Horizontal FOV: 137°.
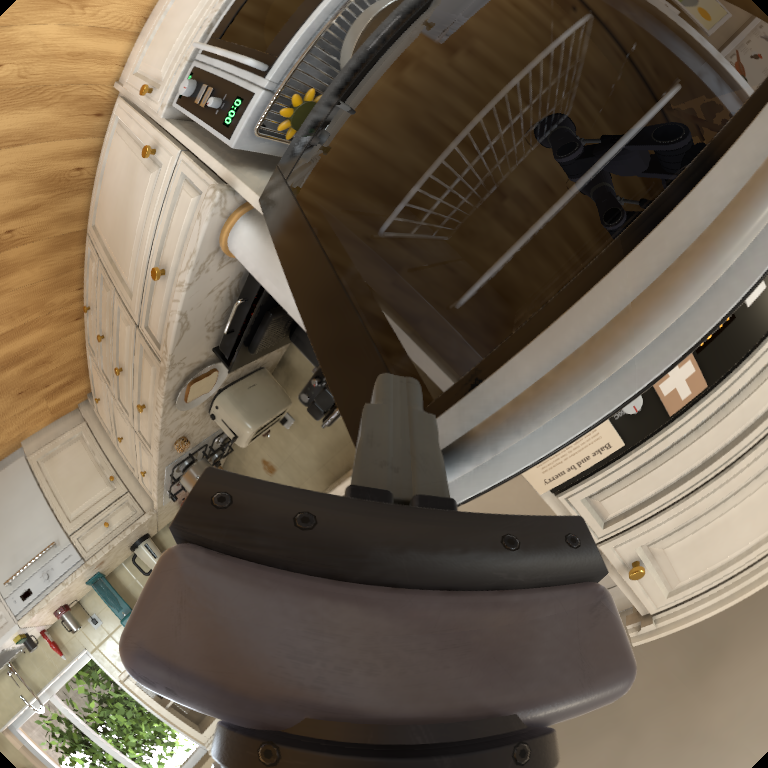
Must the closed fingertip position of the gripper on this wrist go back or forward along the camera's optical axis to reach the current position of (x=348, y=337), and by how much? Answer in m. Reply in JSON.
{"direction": "forward", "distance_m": 0.079}

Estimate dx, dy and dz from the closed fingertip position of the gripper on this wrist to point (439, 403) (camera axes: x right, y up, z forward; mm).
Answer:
(26, -3, 24)

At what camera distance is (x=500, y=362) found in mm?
151

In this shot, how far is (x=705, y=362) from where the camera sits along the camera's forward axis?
229 mm

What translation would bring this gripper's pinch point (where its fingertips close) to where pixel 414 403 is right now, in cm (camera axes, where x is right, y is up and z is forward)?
(0.7, 0.0, -2.7)

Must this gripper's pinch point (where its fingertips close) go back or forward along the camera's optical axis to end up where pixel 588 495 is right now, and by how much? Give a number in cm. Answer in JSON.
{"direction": "forward", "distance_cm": 20.4}

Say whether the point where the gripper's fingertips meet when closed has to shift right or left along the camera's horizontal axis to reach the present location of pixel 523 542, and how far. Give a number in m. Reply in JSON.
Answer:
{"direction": "right", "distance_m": 0.026}

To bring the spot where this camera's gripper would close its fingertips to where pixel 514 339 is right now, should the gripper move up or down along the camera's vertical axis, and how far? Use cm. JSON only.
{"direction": "up", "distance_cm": 3.0}

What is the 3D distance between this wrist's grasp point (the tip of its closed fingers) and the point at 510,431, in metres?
0.063

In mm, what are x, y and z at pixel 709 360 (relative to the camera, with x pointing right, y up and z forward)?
(365, 26, 225)

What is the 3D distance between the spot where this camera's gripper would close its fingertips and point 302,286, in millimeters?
178

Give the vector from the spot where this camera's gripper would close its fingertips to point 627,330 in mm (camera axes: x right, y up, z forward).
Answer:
(68, 24, -78)

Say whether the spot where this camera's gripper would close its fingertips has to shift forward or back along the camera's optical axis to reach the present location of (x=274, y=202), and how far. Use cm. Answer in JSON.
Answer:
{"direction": "forward", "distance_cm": 18.2}

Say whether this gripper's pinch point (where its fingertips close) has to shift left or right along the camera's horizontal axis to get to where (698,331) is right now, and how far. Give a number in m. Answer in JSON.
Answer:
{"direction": "right", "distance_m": 0.121}

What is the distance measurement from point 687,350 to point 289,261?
1.059 feet

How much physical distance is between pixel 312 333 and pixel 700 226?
0.895 feet

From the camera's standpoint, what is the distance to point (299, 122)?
0.389 meters

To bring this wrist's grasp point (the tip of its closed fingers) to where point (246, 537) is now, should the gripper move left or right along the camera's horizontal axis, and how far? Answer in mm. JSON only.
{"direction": "left", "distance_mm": 30}

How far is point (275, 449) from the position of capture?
1570 millimetres
